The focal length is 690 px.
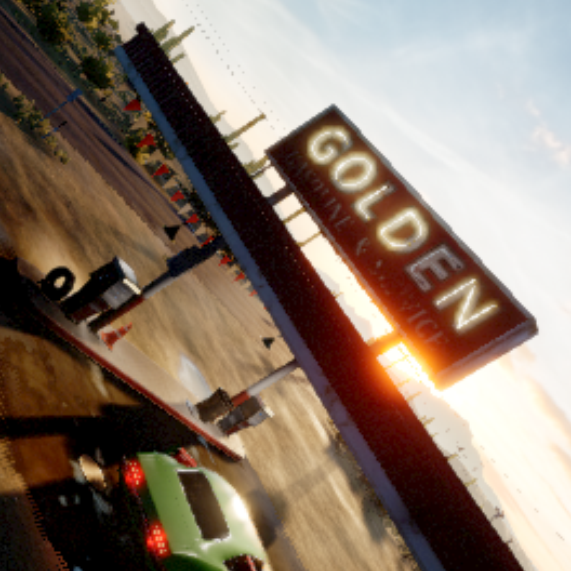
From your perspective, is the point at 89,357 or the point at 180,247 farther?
the point at 180,247

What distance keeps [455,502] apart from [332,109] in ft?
25.7

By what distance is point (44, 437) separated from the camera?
33.9ft

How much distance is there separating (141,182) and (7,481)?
26635mm

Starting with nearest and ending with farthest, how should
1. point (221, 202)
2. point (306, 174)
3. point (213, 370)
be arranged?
point (221, 202), point (306, 174), point (213, 370)

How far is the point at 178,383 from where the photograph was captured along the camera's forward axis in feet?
62.6

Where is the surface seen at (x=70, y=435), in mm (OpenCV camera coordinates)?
(-3598, 2483, 11231)

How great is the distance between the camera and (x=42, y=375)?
1149 cm

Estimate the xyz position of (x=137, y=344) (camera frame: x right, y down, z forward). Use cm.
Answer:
(-400, 156, 1816)

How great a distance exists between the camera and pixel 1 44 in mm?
22390

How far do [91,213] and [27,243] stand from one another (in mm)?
6765

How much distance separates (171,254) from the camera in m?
30.0

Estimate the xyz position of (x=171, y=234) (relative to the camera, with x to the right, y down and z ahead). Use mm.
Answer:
(-2565, -1147, 15110)

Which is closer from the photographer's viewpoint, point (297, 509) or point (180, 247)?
point (297, 509)

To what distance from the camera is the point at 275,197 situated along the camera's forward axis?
12612 mm

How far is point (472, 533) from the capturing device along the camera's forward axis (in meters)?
7.19

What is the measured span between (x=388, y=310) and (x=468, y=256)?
1.40m

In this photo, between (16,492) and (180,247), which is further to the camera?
(180,247)

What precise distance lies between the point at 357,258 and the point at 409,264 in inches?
32.0

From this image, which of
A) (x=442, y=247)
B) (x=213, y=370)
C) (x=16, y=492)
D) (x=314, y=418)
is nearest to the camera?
(x=16, y=492)

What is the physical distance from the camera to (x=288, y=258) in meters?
9.25

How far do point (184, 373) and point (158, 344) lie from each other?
1.58 meters

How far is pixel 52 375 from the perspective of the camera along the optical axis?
11.9m
